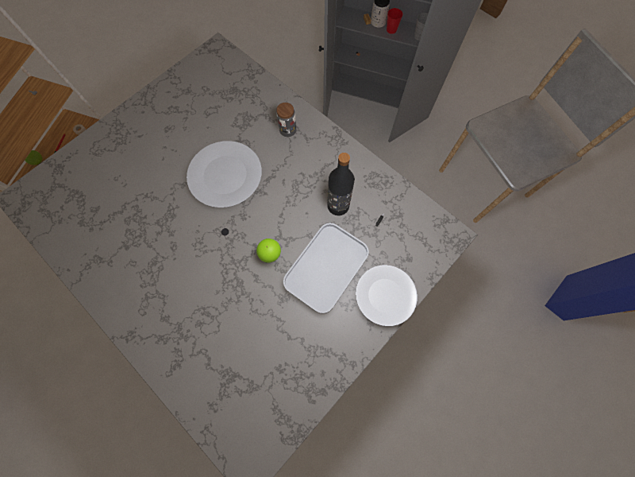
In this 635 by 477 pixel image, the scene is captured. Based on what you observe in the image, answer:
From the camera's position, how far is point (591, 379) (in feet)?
5.963

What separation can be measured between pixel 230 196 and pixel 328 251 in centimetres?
38.4

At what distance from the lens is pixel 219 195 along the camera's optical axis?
3.936 feet

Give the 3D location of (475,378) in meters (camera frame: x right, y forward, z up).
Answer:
(0.826, 1.824, -0.726)

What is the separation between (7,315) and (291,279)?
6.122ft

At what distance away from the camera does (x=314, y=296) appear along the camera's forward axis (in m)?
1.088

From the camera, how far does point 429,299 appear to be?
6.420ft

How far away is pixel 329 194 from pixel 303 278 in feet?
0.905

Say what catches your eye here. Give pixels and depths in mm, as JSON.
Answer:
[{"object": "jar", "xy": [286, 119], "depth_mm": 1185}, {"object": "bottle", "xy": [340, 187], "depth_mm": 993}, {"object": "plate", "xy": [386, 295], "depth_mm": 1087}, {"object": "tray", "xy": [325, 268], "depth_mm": 1117}]

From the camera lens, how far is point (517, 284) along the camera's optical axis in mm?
1981

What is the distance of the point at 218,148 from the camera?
1.253 metres

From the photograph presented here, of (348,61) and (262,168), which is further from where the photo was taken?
(348,61)

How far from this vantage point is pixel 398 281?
1.098 meters

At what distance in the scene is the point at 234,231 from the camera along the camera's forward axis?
1163 mm

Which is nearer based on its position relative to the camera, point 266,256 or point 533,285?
point 266,256

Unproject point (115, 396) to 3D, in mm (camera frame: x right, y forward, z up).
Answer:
(-1043, 1807, -814)

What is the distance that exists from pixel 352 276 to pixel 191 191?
24.17 inches

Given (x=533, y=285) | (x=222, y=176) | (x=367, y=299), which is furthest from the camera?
(x=533, y=285)
